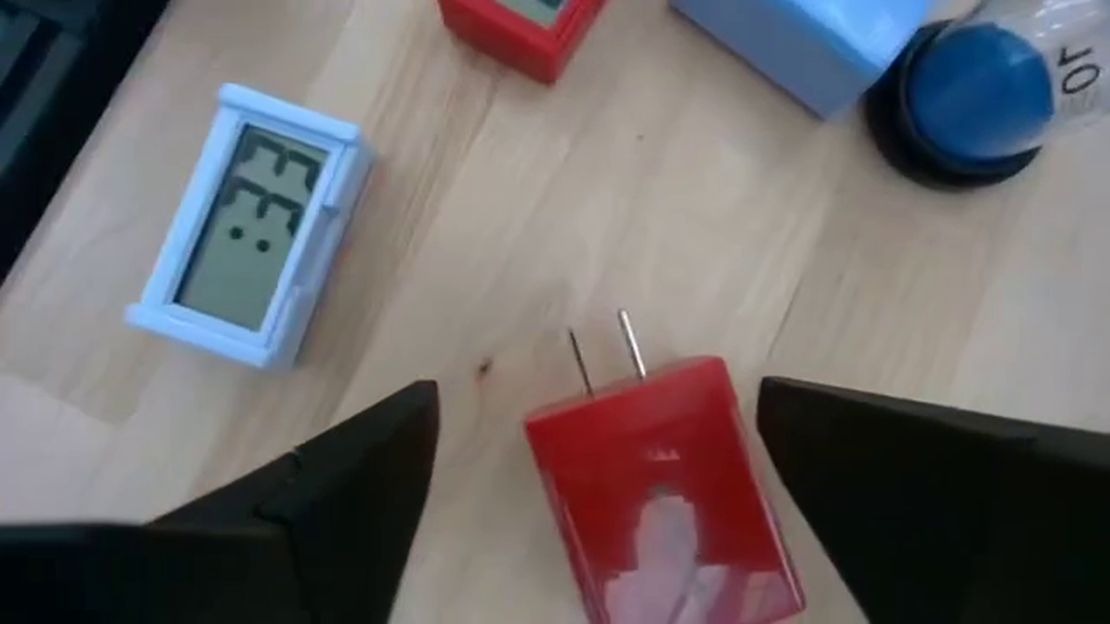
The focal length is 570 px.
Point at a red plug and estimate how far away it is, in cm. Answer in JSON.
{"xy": [665, 489], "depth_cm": 11.6}
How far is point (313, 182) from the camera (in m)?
0.136
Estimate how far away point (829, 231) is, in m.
0.151
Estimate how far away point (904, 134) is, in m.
0.148
